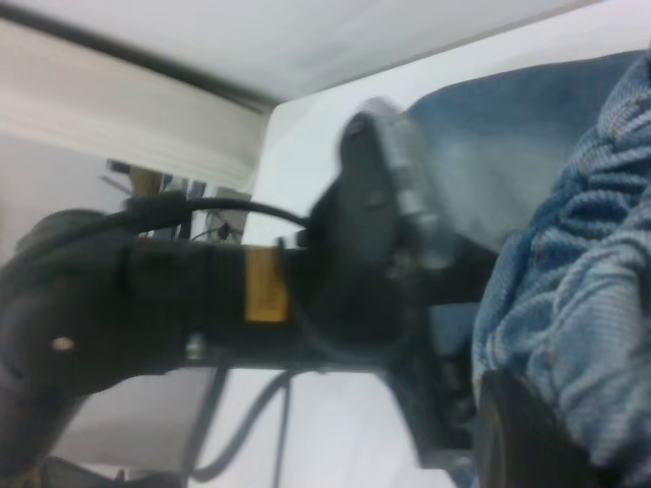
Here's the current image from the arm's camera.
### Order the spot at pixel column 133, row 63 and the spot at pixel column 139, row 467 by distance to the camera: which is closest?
the spot at pixel column 133, row 63

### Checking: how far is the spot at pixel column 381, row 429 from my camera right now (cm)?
about 47.1 cm

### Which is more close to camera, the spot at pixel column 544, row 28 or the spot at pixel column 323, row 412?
the spot at pixel column 544, row 28

